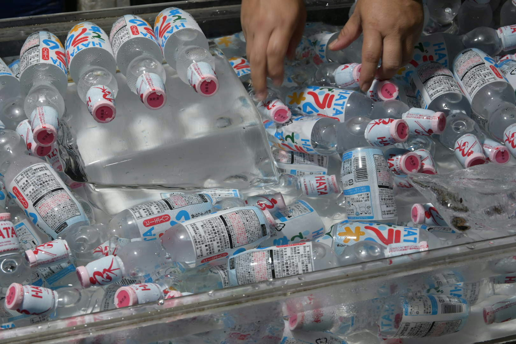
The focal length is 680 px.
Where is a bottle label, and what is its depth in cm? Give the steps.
Pixel: (374, 235)
Edge pixels: (334, 235), (419, 236)
Apparent size = sqrt((419 - 334)^2 + (236 - 235)^2) = 85 px
True size ≈ 9.2 cm
Distance from the camera = focal length * true size / apparent size = 680 * 9.2 / 85 = 73.6 cm
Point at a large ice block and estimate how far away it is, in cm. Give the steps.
Pixel: (170, 139)
Edge pixels: (60, 142), (264, 135)
Apparent size = sqrt((264 - 60)^2 + (142 - 135)^2) = 204 px
True size ≈ 25.7 cm
Distance from the camera = focal length * true size / apparent size = 680 * 25.7 / 204 = 85.7 cm
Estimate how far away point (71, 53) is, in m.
0.80
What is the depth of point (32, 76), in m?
0.79
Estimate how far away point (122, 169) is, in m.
0.84
